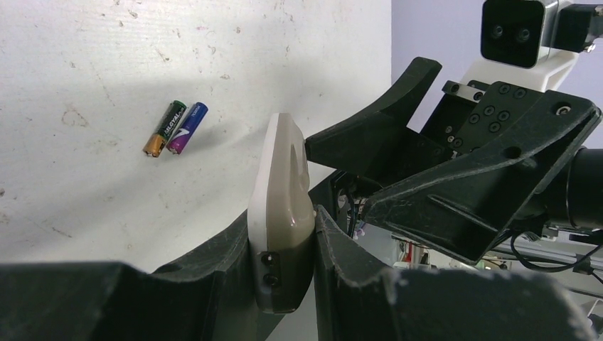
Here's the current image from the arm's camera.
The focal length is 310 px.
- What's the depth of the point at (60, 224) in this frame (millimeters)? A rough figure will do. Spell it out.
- One hundred sixty-eight millimetres
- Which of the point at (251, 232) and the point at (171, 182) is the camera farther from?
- The point at (171, 182)
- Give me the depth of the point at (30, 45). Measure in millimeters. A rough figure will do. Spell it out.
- One hundred forty-nine millimetres
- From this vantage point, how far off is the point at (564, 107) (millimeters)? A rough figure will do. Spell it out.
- One hundred fifty-four millimetres
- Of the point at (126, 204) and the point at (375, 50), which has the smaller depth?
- The point at (126, 204)
